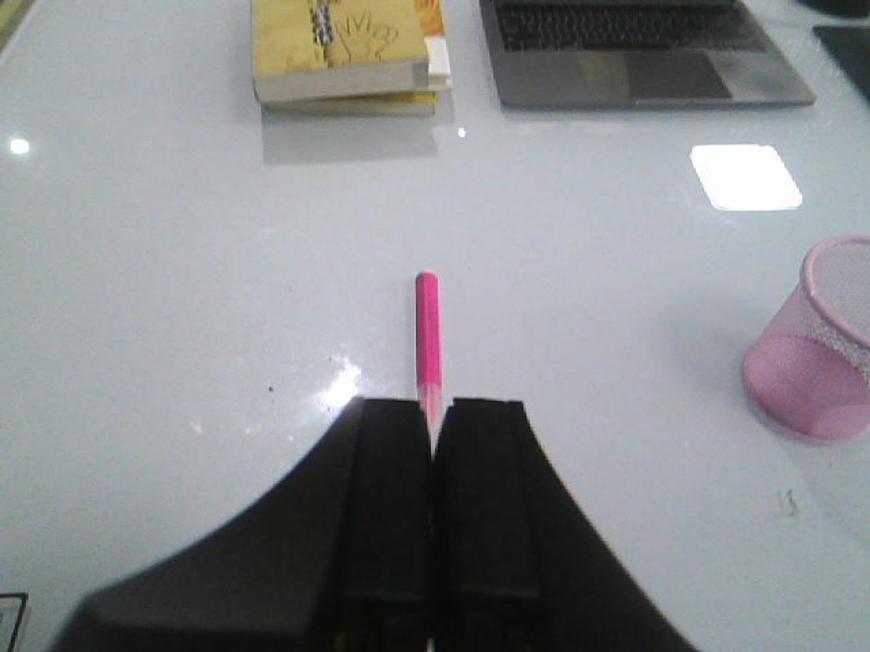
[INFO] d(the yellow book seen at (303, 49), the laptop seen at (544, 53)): 251 mm
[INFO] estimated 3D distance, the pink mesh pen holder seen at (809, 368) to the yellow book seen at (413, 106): 392 mm
